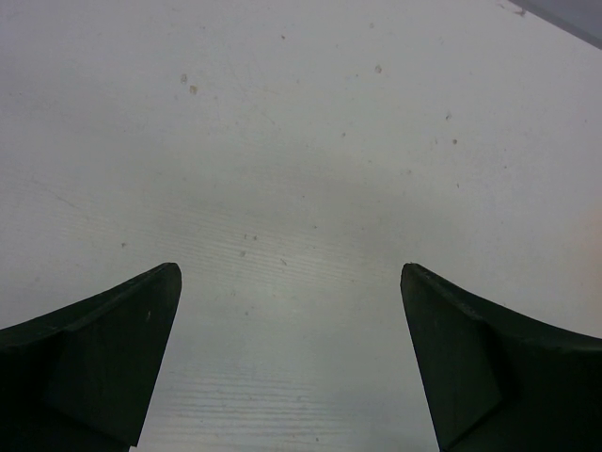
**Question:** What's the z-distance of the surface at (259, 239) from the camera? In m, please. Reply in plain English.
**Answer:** Approximately 0.290 m.

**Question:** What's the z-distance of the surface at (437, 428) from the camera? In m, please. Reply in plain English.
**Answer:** Approximately 0.110 m.

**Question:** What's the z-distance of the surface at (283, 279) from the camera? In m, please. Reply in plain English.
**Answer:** Approximately 0.292 m.

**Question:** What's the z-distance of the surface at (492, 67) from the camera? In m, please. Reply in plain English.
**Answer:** Approximately 0.415 m.

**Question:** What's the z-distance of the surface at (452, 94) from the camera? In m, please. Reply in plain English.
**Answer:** Approximately 0.386 m.

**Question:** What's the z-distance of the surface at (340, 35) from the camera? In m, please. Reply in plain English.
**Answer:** Approximately 0.347 m.

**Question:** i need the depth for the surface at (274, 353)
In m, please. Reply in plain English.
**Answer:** Roughly 0.281 m from the viewpoint.

